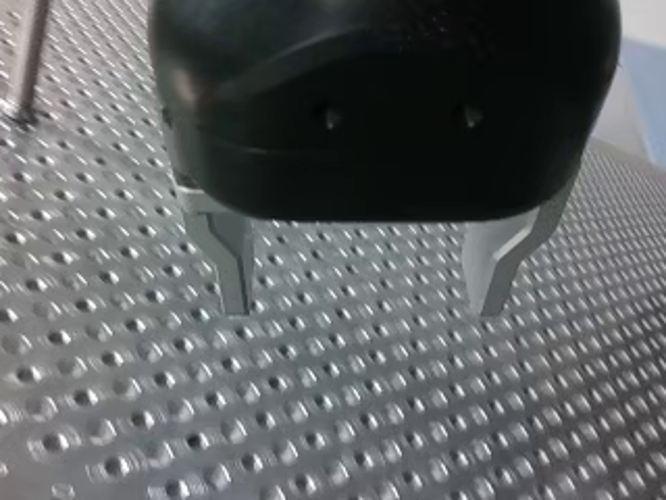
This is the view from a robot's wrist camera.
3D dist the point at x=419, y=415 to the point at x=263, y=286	3.6 in
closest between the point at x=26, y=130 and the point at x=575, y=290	the point at x=26, y=130
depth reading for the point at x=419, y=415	10.5 in
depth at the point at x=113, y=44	17.3 in
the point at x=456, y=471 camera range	9.8 in
